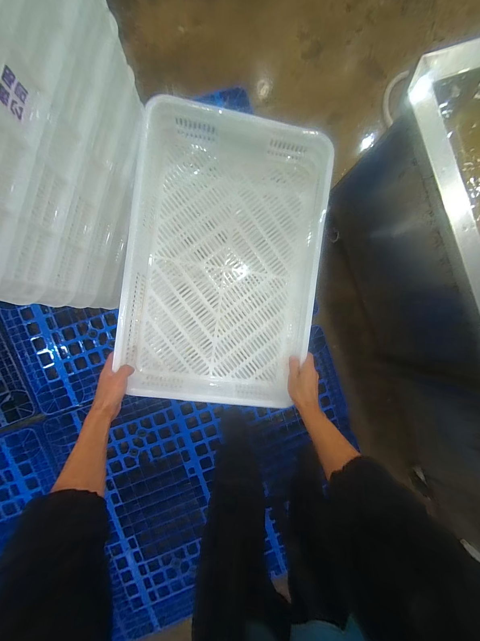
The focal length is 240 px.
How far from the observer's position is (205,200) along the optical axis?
0.60 meters

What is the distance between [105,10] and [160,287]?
0.51 meters

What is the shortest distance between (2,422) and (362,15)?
259.0cm

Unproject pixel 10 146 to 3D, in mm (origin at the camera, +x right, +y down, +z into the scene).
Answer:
(-322, -244, 342)

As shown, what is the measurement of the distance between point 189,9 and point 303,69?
606 mm

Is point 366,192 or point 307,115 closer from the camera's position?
point 366,192

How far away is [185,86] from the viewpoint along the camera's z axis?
1171mm

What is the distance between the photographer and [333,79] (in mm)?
1266

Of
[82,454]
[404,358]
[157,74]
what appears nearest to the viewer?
[82,454]

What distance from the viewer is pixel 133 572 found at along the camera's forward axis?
1.01 meters

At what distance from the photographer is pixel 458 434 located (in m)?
0.88

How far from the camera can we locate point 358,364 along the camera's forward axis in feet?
4.25

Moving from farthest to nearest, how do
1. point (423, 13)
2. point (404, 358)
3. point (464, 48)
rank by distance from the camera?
point (423, 13) → point (404, 358) → point (464, 48)

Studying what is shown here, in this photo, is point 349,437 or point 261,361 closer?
point 261,361

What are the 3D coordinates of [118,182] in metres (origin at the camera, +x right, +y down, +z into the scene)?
(-0.321, -0.364, 0.642)

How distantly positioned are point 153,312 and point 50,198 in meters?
0.28

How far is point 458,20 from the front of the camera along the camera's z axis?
1.41 meters

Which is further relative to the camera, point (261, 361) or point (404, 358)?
point (404, 358)

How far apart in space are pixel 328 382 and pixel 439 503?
0.69 m

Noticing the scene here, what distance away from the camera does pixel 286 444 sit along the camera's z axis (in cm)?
108.8

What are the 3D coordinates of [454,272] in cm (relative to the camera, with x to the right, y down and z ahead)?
(52.4, -11.7, 59.5)

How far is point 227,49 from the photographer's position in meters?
1.20

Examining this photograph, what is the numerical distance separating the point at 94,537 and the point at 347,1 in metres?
2.31
